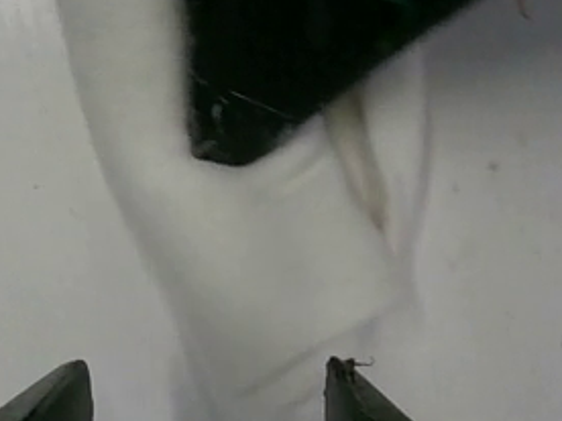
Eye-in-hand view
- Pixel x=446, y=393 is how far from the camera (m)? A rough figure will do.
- about 0.20 metres
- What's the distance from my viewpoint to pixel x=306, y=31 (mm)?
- about 142 millimetres
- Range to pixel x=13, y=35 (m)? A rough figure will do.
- about 0.18 metres
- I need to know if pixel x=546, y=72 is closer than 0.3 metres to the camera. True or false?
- true
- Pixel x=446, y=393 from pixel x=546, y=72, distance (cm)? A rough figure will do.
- about 8 centimetres
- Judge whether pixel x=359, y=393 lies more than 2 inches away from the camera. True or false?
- true
